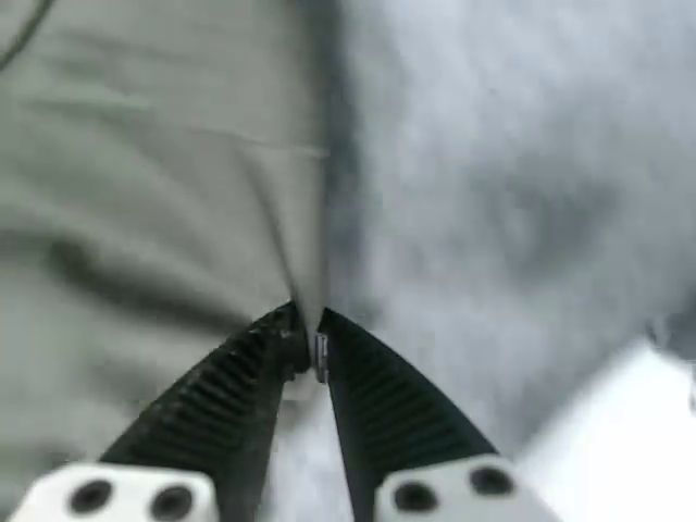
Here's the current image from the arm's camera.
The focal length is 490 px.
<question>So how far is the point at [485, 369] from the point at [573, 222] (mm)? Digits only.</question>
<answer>53</answer>
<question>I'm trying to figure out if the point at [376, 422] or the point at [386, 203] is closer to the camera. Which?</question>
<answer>point at [376, 422]</answer>
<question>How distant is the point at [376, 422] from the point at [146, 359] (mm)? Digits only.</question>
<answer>86</answer>
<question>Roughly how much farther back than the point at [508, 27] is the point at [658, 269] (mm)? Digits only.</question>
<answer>27</answer>
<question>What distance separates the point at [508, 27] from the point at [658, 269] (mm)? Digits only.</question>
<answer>69</answer>
